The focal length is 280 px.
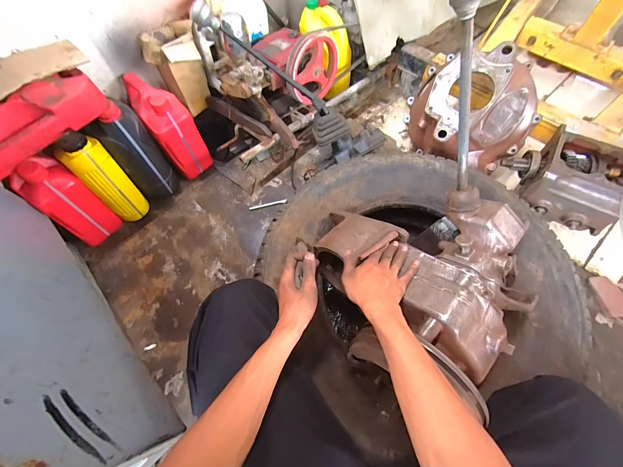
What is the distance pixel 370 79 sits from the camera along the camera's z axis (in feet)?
3.304

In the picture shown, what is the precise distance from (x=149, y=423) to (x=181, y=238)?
1.756 ft

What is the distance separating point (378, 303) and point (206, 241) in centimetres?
61.7

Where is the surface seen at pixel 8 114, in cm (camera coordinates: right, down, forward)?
(-58.3, -22.9, 54.5)

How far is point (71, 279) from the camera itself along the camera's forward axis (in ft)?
1.833

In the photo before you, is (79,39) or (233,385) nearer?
(233,385)

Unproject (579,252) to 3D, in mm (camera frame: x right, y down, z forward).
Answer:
(766, 53, 809)

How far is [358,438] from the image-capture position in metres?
0.494

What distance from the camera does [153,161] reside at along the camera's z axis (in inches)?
31.83

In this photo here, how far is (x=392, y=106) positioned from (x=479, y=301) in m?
0.876

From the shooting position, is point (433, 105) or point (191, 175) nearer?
point (433, 105)

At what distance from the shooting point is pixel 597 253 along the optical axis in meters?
0.822

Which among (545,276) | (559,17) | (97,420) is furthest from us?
(559,17)

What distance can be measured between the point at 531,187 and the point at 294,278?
0.700 metres

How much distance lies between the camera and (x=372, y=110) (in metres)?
1.091

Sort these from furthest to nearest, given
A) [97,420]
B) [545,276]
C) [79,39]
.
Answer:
[79,39]
[545,276]
[97,420]

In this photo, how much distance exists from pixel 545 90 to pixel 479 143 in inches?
25.97

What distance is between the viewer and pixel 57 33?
0.644 metres

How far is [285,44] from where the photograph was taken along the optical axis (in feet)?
2.707

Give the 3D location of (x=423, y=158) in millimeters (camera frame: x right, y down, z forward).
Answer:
(291, -197, 737)

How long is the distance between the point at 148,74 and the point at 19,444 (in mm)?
894

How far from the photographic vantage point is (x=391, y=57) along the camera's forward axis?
3.362 feet

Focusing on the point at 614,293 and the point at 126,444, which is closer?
the point at 126,444
